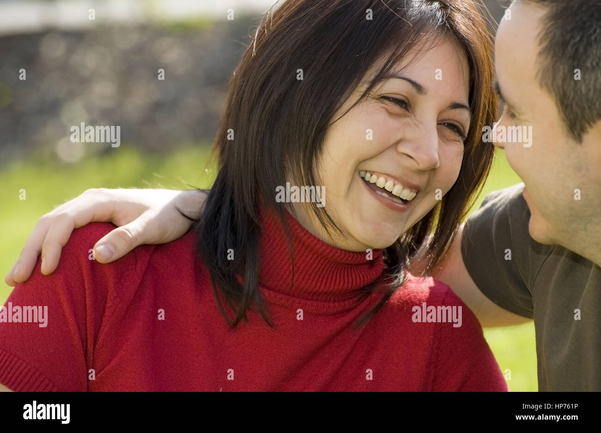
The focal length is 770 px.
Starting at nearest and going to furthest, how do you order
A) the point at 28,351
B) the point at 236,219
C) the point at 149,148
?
the point at 28,351 < the point at 236,219 < the point at 149,148

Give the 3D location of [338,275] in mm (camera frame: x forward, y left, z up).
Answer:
(2570, -125, -198)

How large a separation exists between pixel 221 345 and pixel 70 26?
25.7ft

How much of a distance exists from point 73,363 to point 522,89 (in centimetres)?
152

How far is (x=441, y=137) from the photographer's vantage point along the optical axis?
8.20 feet

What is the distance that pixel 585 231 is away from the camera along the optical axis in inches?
89.7

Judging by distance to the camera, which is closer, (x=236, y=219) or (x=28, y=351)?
(x=28, y=351)

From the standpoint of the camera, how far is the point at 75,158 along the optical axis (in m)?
8.20

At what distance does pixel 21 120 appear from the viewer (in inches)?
348

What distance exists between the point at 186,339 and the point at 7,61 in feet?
26.1

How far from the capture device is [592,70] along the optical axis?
209 centimetres

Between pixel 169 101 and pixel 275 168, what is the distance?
6.33 metres

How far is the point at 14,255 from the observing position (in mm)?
6258

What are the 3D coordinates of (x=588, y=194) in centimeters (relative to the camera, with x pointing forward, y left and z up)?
(222, -83, 6)

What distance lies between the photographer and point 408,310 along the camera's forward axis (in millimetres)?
2670

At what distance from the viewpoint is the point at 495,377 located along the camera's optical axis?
2646 millimetres

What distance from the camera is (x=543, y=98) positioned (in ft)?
7.20

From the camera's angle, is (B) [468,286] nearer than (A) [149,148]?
Yes

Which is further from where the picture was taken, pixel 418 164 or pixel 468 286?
pixel 468 286

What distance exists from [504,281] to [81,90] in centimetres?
702

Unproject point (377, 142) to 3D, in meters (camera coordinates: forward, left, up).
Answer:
(2.37, -0.23, 0.23)

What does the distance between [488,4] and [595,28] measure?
20.1ft

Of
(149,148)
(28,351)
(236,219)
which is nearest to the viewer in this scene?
(28,351)
